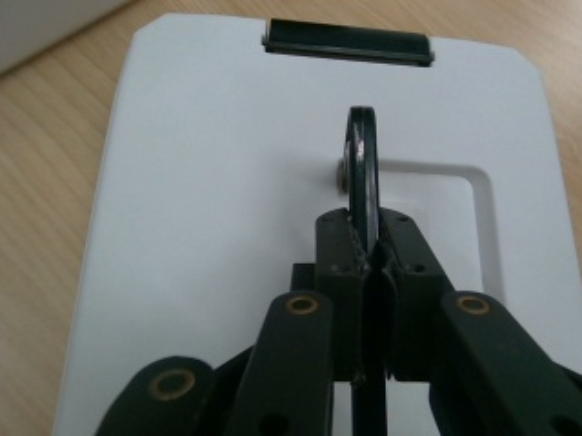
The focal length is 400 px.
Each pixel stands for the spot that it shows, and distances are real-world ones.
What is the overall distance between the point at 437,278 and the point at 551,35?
0.25m

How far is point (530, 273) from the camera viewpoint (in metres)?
0.16

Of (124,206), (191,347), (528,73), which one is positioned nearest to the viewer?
(191,347)

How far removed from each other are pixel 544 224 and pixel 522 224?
11mm

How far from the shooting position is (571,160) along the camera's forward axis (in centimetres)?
21.0

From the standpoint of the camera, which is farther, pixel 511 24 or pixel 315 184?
pixel 511 24

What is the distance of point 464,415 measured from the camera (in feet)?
0.20

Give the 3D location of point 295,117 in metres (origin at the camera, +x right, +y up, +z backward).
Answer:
(0.002, 0.045, -0.178)

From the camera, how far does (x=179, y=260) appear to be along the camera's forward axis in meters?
0.16

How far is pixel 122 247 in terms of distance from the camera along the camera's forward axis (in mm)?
156

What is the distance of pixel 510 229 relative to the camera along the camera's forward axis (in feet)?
0.56

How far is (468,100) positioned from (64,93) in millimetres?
196

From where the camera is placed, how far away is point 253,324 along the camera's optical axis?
0.470 ft

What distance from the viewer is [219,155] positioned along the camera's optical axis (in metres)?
0.17

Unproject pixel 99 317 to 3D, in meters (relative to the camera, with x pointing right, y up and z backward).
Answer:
(-0.068, -0.036, -0.148)

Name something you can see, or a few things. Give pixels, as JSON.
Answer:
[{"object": "black latch", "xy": [348, 42]}]

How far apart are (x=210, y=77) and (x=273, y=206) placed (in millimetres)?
67

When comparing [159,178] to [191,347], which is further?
[159,178]
